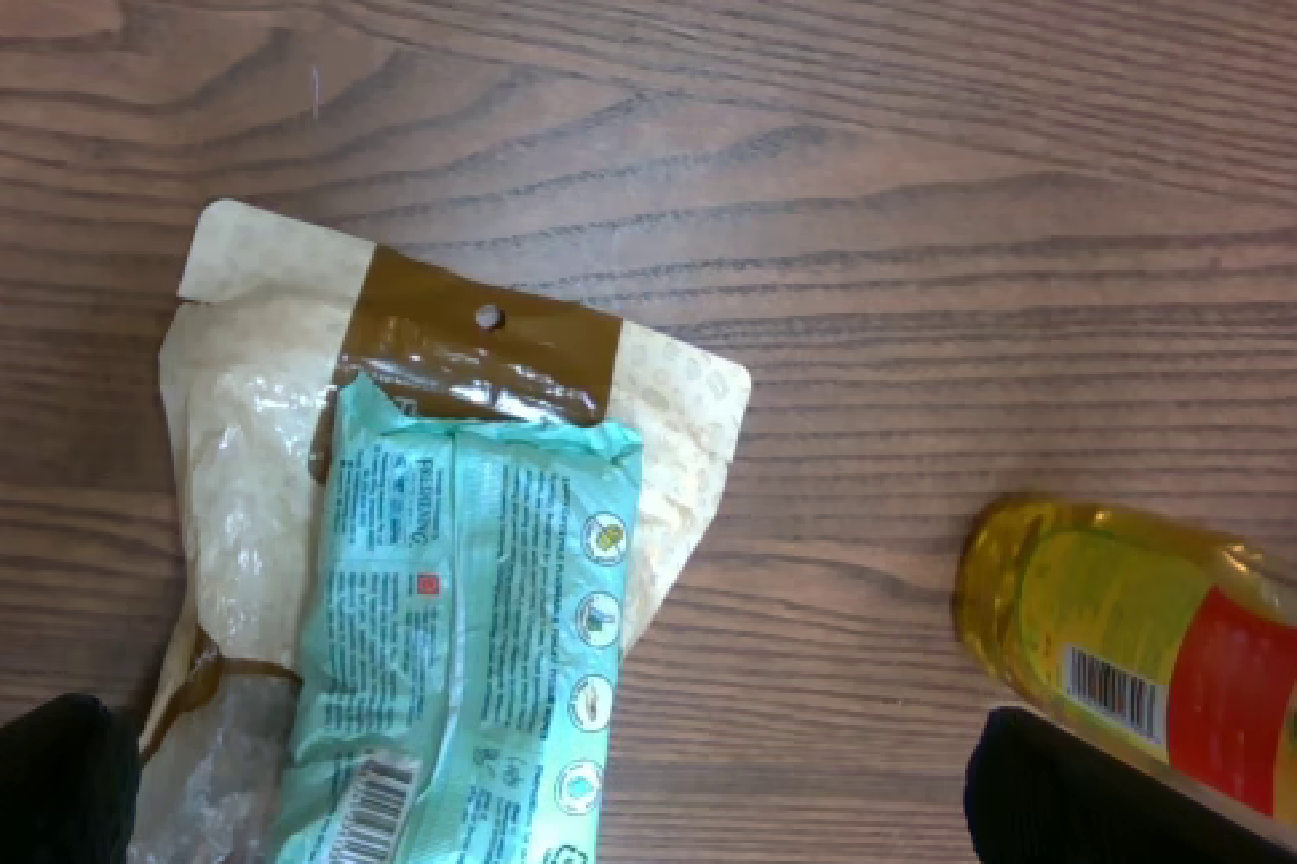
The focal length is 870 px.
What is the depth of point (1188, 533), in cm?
22.5
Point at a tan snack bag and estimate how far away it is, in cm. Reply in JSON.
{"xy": [314, 308], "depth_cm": 21.4}
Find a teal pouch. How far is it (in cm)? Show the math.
Location: (474, 541)
Edge pixels: (300, 646), (616, 683)
Span in pixels = sqrt((616 - 300)^2 + (683 - 646)^2) = 318 px
True span: about 7.4 cm
Depth = focal length * true span / span in pixels = 870 * 7.4 / 318 = 20.2 cm
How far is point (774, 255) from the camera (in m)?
0.248
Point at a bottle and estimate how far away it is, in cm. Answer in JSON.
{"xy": [1129, 616], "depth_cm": 21.5}
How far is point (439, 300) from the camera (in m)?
0.224
